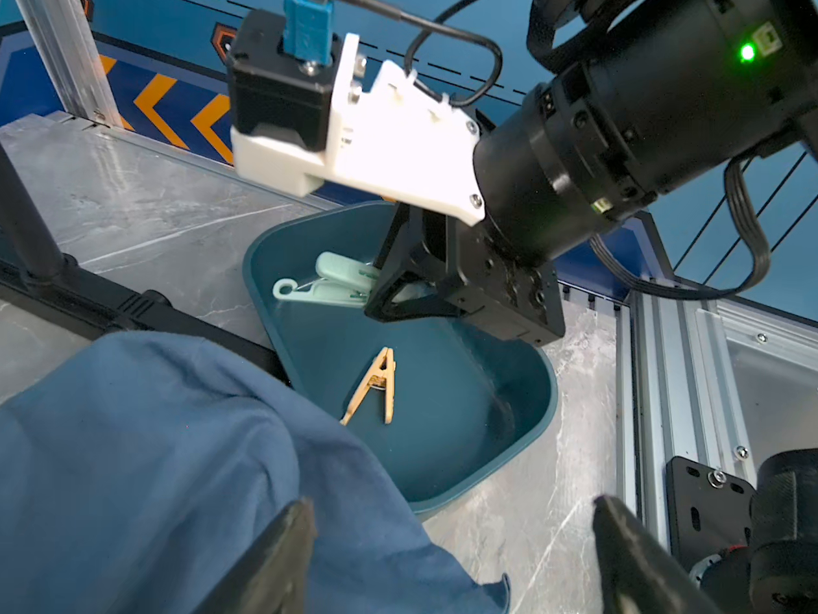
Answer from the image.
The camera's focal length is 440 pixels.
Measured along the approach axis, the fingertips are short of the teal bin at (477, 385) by 0.227 m.
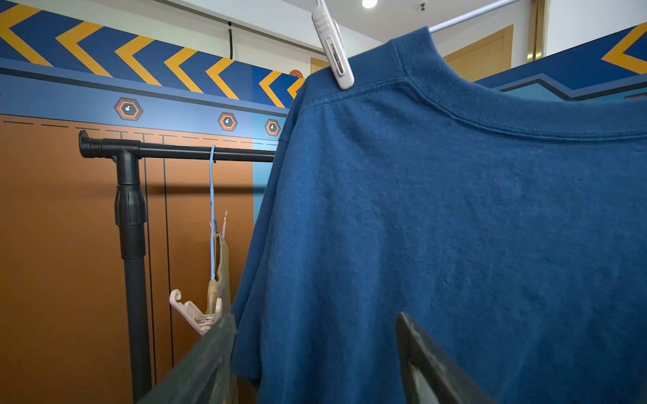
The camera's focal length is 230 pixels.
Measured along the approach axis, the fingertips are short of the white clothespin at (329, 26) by 0.140 m.
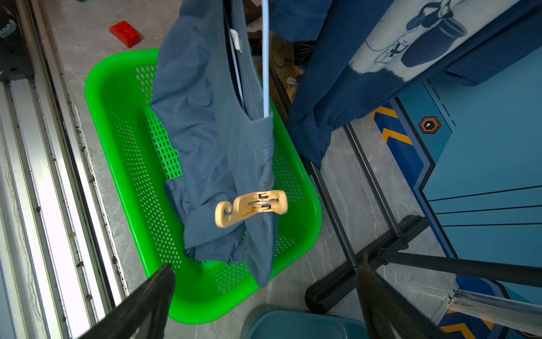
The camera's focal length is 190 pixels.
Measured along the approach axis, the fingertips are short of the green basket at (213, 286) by 0.113 m.
